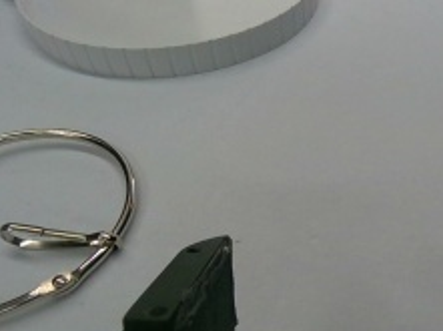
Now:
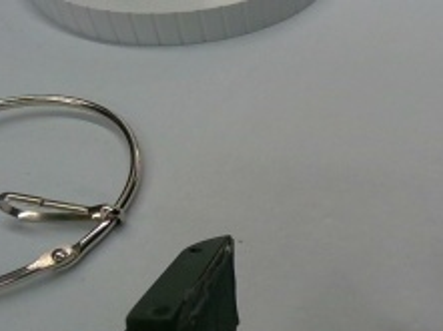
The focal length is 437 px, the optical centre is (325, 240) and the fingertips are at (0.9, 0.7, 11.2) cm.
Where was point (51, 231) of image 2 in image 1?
[51, 259]
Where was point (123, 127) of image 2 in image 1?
[119, 157]
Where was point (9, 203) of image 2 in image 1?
[11, 233]
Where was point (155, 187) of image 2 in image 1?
[150, 213]
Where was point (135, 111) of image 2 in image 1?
[131, 141]
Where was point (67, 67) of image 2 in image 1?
[65, 101]
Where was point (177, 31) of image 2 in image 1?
[169, 63]
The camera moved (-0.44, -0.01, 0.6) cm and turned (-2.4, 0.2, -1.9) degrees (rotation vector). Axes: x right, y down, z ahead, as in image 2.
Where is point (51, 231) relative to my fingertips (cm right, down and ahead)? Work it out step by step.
In image 1: (51, 259)
Lens distortion: small
Without the rotation = (51, 259) rotated by (2.4, -0.2, 1.9) degrees = (49, 232)
Parallax in x = 49 - 51 = -2 px, too small to triangulate
Depth by eye ≈ 14.3 cm
Right of the camera = (x - centre x) · depth / focal length = (51 - 325) · 14.3 / 437 = -9.0 cm
Down from the camera = (y - centre y) · depth / focal length = (231 - 240) · 14.3 / 437 = -0.3 cm
From the fingertips = (right, down, depth) - fingertips = (-9.0, -0.3, 14.3) - (0.9, 0.7, 11.2) = (-9.9, -1.0, 3.1) cm
Between the fingers? no
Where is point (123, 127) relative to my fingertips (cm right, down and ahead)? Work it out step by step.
In image 1: (119, 157)
Lens distortion: small
Without the rotation = (119, 157) rotated by (2.4, -0.2, 1.9) degrees = (118, 131)
Parallax in x = 118 - 123 = -5 px, too small to triangulate
Depth by eye ≈ 16.7 cm
Right of the camera = (x - centre x) · depth / focal length = (123 - 325) · 16.7 / 437 = -7.7 cm
Down from the camera = (y - centre y) · depth / focal length = (127 - 240) · 16.7 / 437 = -4.3 cm
From the fingertips = (right, down, depth) - fingertips = (-7.7, -4.3, 16.7) - (0.9, 0.7, 11.2) = (-8.6, -5.0, 5.5) cm
Between the fingers? no
